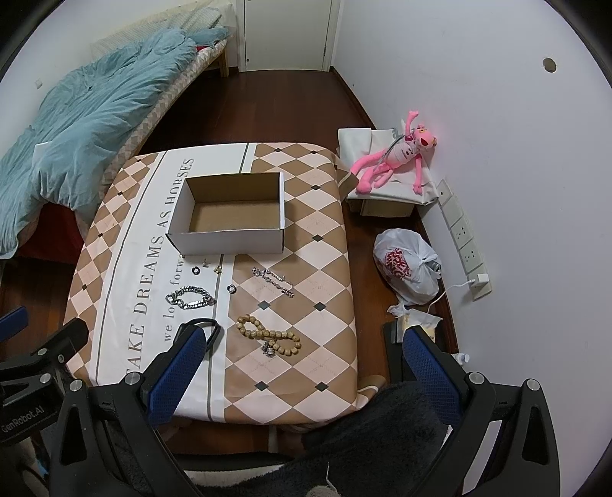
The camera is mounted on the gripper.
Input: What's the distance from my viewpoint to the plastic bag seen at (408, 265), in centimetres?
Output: 70.0
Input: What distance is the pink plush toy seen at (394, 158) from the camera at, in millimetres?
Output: 835
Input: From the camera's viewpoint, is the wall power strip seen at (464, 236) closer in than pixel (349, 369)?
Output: Nope.
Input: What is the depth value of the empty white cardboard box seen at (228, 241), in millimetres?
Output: 345
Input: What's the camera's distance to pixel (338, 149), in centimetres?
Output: 99.3
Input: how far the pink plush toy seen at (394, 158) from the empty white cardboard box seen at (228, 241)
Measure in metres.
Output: 0.781
